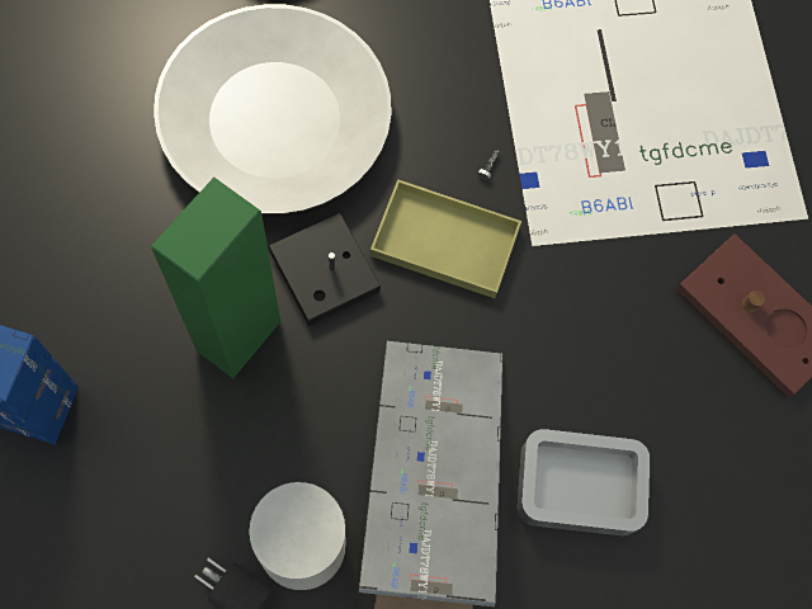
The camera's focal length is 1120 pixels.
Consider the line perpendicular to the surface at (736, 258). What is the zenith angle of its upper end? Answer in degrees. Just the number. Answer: 0
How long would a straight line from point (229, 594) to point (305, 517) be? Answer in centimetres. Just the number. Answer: 7.6
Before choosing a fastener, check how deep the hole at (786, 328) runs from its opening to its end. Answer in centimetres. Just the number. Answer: 0.4
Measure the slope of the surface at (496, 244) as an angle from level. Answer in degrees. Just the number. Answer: 0
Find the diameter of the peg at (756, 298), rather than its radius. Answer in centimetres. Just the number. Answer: 1.1
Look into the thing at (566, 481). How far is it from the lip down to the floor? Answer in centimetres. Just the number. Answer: 1.5
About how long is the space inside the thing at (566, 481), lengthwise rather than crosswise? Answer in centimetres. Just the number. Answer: 6.7
